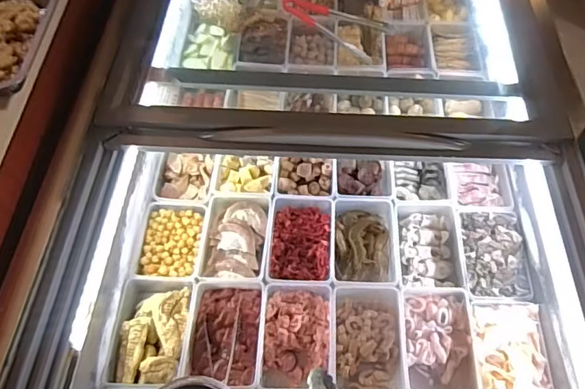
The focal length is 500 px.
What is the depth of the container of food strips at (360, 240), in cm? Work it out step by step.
Edges: (363, 207), (363, 282)
Real size ≈ 14.8 cm
Apparent size = 282 − 207 = 75 px
Distance from the camera = focal length × real size / apparent size = 500 × 14.8 / 75 = 98.7 cm
